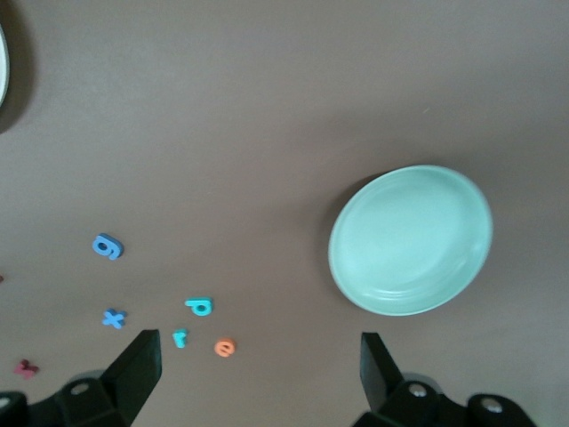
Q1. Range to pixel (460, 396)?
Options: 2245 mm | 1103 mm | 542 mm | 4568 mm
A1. 542 mm

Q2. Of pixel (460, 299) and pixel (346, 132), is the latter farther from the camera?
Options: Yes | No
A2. No

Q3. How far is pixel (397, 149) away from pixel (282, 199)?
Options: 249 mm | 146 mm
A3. 146 mm

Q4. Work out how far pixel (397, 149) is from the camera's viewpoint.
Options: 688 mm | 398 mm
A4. 398 mm

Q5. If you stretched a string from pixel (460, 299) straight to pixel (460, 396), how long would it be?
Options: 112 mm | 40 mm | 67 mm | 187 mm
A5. 187 mm

